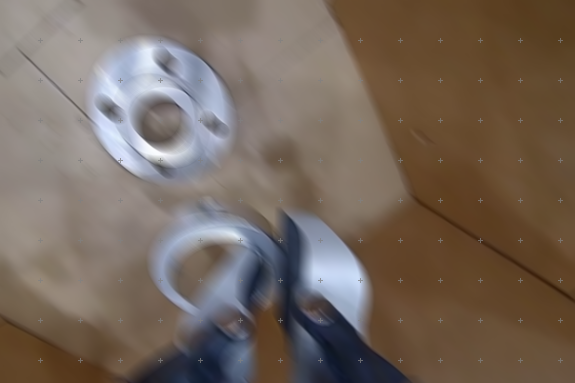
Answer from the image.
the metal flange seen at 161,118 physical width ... 5.4 cm
